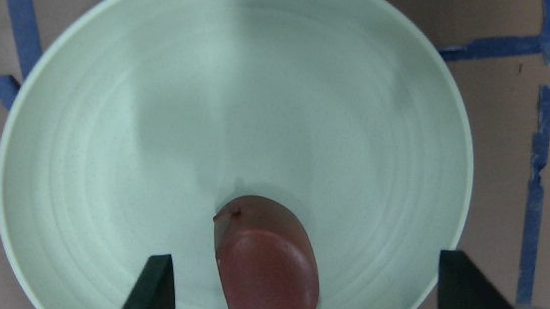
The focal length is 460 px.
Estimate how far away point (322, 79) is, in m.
0.207
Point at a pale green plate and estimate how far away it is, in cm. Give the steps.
Pixel: (221, 80)
Edges: (0, 149), (470, 149)
Size in pixels = 470 - 0 = 470 px
True size ≈ 19.0 cm
Depth = focal length × true size / size in pixels = 460 × 19.0 / 470 = 18.6 cm
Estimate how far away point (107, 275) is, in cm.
21.2
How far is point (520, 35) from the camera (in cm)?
22.1
